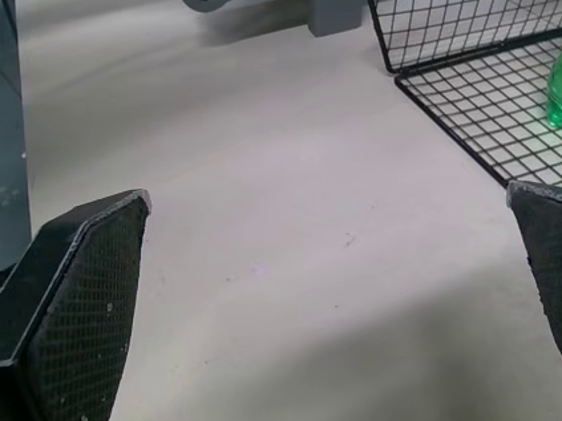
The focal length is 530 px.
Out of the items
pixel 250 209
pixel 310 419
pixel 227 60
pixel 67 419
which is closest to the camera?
pixel 67 419

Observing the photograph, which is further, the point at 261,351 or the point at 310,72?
the point at 310,72

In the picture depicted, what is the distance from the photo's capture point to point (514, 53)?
1.192 feet

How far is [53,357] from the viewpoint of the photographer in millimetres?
63

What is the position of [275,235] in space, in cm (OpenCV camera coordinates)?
(-0.3, 1.1, 24.9)

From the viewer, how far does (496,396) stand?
7.52 inches

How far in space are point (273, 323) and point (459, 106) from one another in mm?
192

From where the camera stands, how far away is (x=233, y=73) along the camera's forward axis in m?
0.35

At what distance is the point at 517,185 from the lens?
100 mm

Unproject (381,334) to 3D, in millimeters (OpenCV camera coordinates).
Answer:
(40, 48, 210)

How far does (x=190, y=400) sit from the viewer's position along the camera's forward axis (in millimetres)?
191

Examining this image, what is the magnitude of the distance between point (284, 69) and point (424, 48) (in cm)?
10.2

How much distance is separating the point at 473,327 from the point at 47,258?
0.598 ft

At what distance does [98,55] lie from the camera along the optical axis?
38.7 cm

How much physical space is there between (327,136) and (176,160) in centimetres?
8.7

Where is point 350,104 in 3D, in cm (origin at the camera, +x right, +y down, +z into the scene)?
(4.3, -6.7, 32.3)

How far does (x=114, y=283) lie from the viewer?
3.28 inches

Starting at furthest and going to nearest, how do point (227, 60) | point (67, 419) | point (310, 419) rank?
point (227, 60) → point (310, 419) → point (67, 419)

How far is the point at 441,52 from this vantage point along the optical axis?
360mm

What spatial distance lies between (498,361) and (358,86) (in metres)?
0.20

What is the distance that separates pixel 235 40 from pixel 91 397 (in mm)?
350

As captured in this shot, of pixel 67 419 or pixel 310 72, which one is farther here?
pixel 310 72

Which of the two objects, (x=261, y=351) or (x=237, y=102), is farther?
(x=237, y=102)
